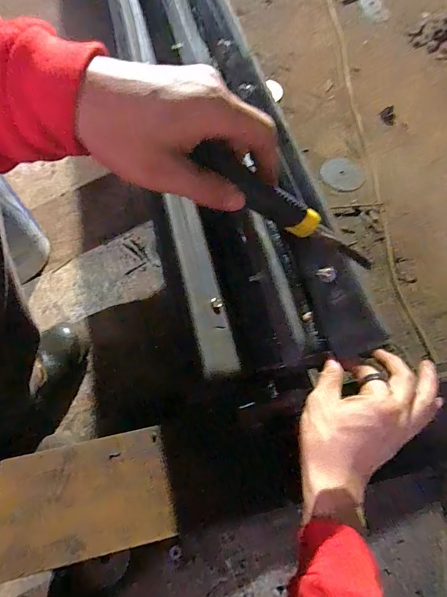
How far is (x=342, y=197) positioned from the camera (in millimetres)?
764

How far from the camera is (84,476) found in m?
0.339

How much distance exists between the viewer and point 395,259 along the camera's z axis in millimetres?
693

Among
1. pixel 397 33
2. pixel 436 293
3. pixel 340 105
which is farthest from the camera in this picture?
pixel 397 33

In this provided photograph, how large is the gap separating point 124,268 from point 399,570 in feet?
2.142

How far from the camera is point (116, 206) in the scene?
0.740m

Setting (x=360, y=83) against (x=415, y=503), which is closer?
(x=415, y=503)

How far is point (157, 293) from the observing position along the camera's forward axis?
653 millimetres

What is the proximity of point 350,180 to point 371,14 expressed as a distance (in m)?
0.720

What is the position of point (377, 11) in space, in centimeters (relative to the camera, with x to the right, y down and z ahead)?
(49.5, -91.8, 109.2)

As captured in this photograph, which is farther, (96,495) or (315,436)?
(96,495)

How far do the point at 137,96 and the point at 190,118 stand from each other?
2.9cm

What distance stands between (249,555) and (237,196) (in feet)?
1.639

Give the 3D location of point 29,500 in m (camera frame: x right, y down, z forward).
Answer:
(-0.187, 0.193, 0.327)

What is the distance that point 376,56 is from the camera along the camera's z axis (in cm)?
99.5

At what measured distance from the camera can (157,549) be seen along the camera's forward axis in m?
0.484

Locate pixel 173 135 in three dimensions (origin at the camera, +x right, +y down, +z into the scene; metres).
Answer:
(-0.028, -0.090, 0.189)

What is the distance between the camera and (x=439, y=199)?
772 mm

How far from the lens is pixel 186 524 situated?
1.633ft

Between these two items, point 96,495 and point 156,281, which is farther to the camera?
point 156,281

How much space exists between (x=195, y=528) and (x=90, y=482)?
23.7cm

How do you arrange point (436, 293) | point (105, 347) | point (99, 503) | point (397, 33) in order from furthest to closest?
point (397, 33)
point (436, 293)
point (105, 347)
point (99, 503)

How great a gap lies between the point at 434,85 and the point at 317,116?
380 millimetres
